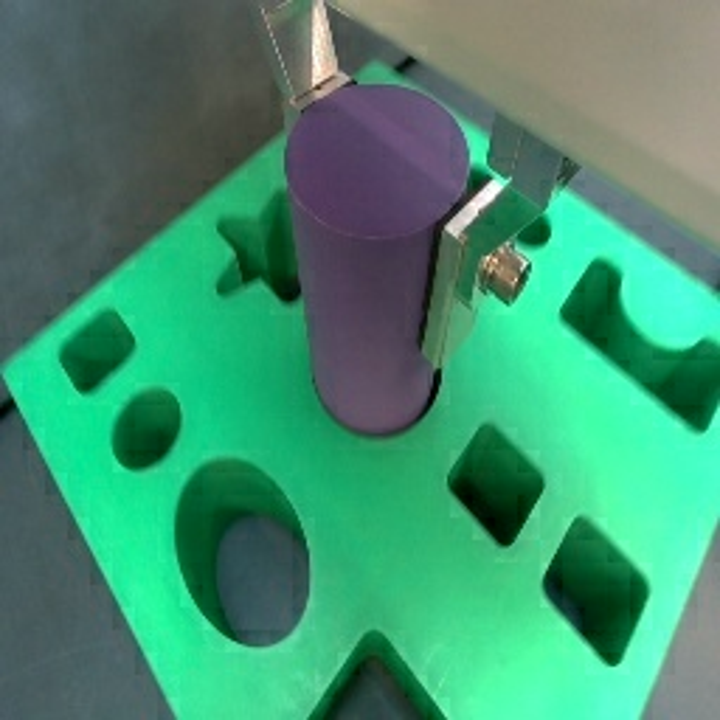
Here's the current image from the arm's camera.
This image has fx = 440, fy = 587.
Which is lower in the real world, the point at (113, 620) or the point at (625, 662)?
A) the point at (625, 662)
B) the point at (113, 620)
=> B
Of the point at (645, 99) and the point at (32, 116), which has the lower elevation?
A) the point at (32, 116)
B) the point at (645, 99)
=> A
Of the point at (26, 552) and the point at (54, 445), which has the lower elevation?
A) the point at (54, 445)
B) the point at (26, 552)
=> B
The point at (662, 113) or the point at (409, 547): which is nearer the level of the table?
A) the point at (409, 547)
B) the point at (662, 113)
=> A
